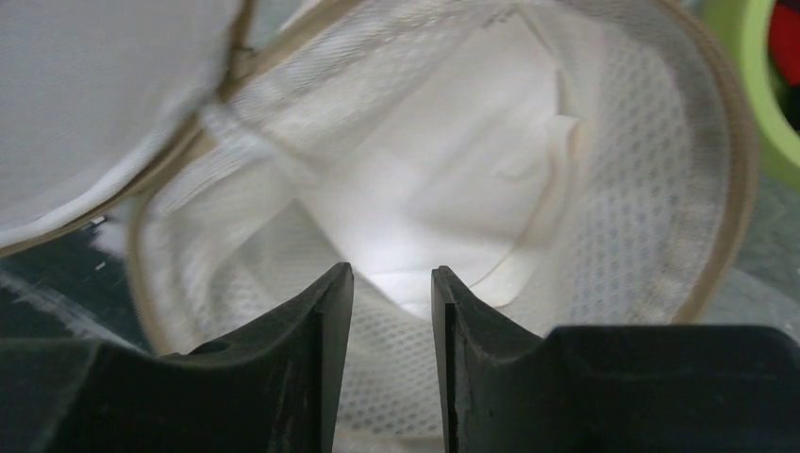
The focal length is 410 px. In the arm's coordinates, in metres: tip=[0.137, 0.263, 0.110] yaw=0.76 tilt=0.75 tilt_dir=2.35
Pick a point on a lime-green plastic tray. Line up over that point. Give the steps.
Lime-green plastic tray: pixel (745, 46)
Where the gripper would land: (400, 240)
Error right in the image ≈ 0.141 m
Error up in the image ≈ 0.088 m
Image right, in the arm's axes = (cos(yaw), sin(yaw)) = (cos(0.76), sin(0.76)) = (0.725, 0.689)
Image up, in the arm's axes = (-sin(yaw), cos(yaw)) = (-0.689, 0.725)
Move = error right × image right + error up × image up = 0.141 × (0.725, 0.689) + 0.088 × (-0.689, 0.725) = (0.042, 0.161) m
New position = tip + move = (0.137, 0.263) + (0.042, 0.161) = (0.179, 0.424) m
Distance to move = √(0.042² + 0.161²) = 0.166 m
Lined up before the move (within 0.02 m)? 0.166 ≥ 0.02, so no
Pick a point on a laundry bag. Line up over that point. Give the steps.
Laundry bag: pixel (501, 139)
Where the gripper would land: (400, 240)
Error right in the image ≈ 0.054 m
Error up in the image ≈ 0.055 m
Image right, in the arm's axes = (cos(yaw), sin(yaw)) = (cos(0.76), sin(0.76)) = (0.725, 0.689)
Image up, in the arm's axes = (-sin(yaw), cos(yaw)) = (-0.689, 0.725)
Move = error right × image right + error up × image up = 0.054 × (0.725, 0.689) + 0.055 × (-0.689, 0.725) = (0.001, 0.077) m
New position = tip + move = (0.137, 0.263) + (0.001, 0.077) = (0.138, 0.340) m
Distance to move = √(0.001² + 0.077²) = 0.077 m
Lined up before the move (within 0.02 m)? 0.077 ≥ 0.02, so no
